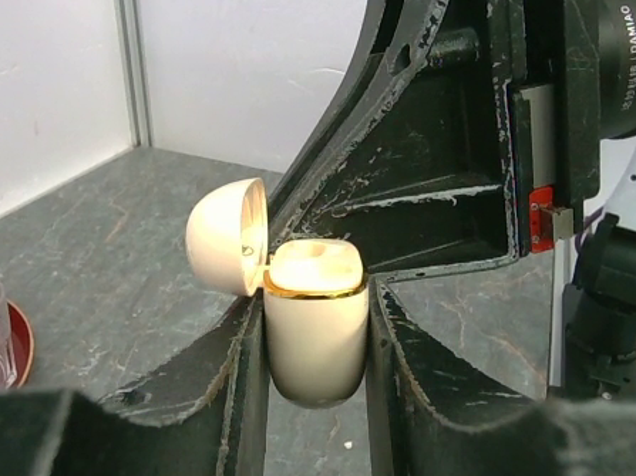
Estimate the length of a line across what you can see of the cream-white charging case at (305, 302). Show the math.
Actual size: about 5.0 cm
Endpoints: (222, 186), (361, 380)
Size in the image = sqrt((361 - 222)^2 + (380 - 186)^2) = 239 px
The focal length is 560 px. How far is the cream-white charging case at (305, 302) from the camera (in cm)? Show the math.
Distance = focal length * actual size / size in the image = 560 * 5.0 / 239 = 11.7 cm
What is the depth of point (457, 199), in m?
0.17
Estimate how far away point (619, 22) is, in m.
0.15
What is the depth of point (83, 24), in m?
0.85
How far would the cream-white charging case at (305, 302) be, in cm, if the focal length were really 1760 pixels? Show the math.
Distance = focal length * actual size / size in the image = 1760 * 5.0 / 239 = 36.8 cm
